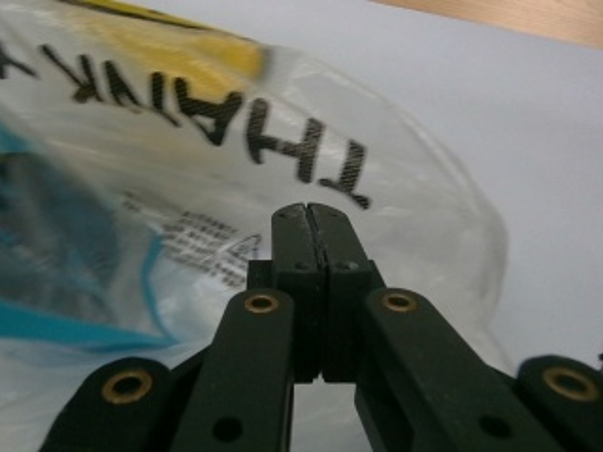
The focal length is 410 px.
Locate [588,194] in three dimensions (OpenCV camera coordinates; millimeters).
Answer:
(130, -14, 191)

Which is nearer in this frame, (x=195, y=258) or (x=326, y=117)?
(x=195, y=258)

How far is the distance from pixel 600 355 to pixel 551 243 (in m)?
0.05

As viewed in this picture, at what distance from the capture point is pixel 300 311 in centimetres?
8.3

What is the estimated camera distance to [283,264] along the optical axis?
0.08 metres

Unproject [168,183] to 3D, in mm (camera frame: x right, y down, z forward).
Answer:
(-66, -21, 199)

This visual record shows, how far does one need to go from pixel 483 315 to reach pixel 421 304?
115 millimetres

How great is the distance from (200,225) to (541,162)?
16.4 cm

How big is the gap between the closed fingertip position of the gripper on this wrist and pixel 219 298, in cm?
7.9

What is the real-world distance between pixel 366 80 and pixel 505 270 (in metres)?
0.12

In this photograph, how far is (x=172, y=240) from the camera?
0.19m

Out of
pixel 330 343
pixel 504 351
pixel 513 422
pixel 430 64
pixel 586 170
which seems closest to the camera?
pixel 513 422

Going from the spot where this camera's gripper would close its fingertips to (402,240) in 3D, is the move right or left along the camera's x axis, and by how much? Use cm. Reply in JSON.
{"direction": "right", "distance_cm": 4.0}

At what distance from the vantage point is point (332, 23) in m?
0.25

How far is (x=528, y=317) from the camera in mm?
173

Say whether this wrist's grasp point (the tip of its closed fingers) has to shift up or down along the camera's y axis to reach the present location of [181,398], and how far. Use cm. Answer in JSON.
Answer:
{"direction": "down", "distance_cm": 1.9}

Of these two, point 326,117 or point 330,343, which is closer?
point 330,343

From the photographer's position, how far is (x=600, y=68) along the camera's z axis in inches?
8.61

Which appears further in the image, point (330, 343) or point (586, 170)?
point (586, 170)

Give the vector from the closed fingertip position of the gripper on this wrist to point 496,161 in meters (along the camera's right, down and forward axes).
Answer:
(0.091, -0.038, 0.090)

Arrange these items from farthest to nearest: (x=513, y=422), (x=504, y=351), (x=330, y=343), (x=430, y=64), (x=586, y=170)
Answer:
(x=430, y=64)
(x=586, y=170)
(x=504, y=351)
(x=330, y=343)
(x=513, y=422)

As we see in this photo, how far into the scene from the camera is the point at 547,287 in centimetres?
17.7

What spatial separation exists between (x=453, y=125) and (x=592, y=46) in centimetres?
11.5

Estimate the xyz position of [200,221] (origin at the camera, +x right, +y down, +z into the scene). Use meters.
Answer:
(-0.047, -0.002, 0.189)

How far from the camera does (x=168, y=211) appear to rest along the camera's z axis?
0.20 m

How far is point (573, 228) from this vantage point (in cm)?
18.6

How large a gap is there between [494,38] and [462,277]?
14.5 cm
